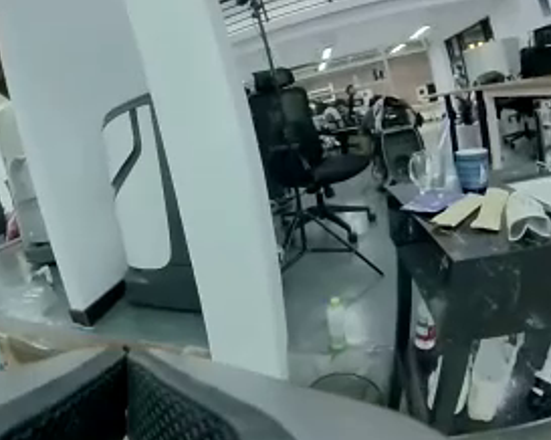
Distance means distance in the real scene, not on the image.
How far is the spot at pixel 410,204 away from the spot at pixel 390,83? Estimated: 6.07 meters.
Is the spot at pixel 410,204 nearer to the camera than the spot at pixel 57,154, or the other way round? That would be the spot at pixel 410,204.
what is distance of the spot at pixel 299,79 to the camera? Approximately 6.84 meters.
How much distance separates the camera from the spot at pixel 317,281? Roughly 1.62 meters.
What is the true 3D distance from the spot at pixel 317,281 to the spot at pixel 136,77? About 1.91 meters, straight-line.
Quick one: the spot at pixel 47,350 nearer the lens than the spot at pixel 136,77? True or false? true
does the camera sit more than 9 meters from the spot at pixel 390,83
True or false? false
